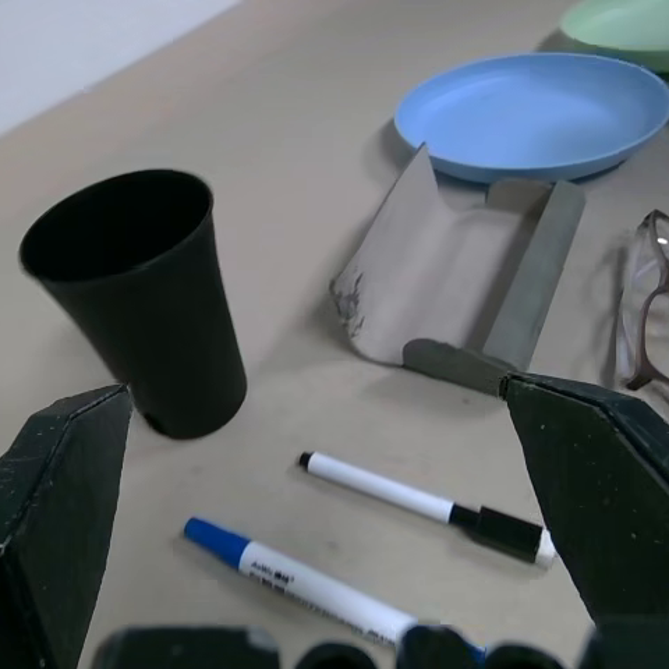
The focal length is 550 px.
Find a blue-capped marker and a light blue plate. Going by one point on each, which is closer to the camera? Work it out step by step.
Blue-capped marker: at (294, 579), depth ≈ 20.1 cm
Light blue plate: at (551, 117), depth ≈ 40.0 cm
Comparison: 20.1 < 40.0
Answer: blue-capped marker
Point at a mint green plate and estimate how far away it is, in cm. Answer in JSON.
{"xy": [591, 24], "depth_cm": 49.5}
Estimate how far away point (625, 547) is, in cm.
7.1
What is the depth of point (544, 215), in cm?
29.3
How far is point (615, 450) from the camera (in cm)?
7.3
